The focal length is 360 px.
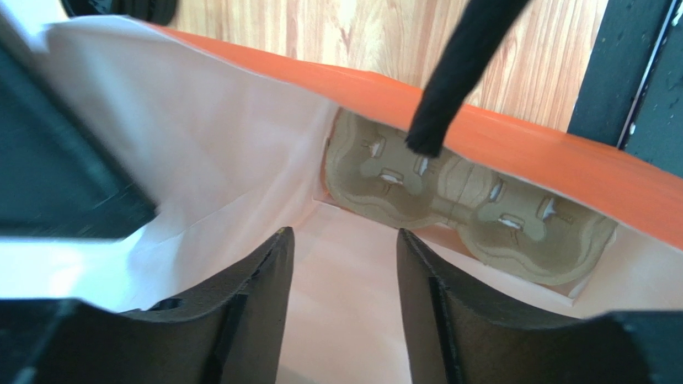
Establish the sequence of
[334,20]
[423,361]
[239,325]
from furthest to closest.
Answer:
[334,20]
[423,361]
[239,325]

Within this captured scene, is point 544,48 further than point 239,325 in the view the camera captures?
Yes

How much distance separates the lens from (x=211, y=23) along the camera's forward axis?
41.4 centimetres

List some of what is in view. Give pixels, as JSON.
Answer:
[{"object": "bag", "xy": [196, 156]}, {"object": "moulded pulp tray", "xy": [470, 206]}]

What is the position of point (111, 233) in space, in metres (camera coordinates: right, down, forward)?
(-0.053, 0.010, 0.082)

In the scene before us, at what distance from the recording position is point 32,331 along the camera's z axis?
32mm

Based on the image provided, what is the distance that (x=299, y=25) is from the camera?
0.36 metres

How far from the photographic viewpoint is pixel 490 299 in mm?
78

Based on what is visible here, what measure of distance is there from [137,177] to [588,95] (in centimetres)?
30.6

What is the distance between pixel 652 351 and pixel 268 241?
0.11 meters

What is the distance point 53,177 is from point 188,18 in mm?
431

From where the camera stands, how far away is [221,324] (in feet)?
0.21

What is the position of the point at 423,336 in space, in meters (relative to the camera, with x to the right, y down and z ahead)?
(0.022, 0.039, 0.095)

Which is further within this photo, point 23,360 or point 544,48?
point 544,48

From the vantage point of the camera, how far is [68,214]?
75 mm

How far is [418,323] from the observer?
4.02 inches

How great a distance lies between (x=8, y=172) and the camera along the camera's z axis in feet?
0.21
